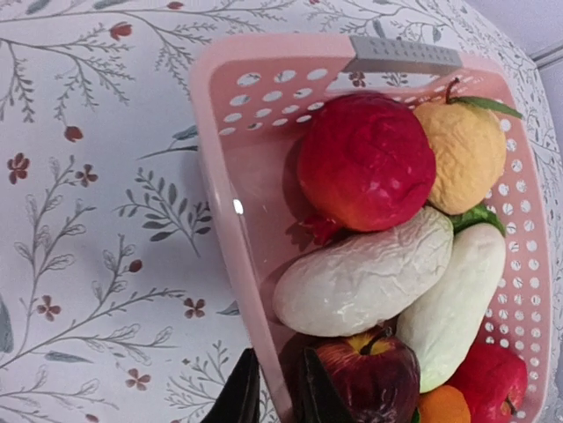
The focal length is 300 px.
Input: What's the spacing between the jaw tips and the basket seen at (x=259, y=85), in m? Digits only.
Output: 0.098
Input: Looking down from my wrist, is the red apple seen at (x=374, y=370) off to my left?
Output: no
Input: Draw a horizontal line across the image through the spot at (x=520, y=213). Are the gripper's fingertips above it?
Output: no
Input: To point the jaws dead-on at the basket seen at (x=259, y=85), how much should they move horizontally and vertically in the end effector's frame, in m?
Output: left 0.008, up 0.083
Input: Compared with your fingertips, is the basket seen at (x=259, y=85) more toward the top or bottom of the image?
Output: top
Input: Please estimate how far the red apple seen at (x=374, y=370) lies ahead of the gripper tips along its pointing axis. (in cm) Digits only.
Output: 1.0
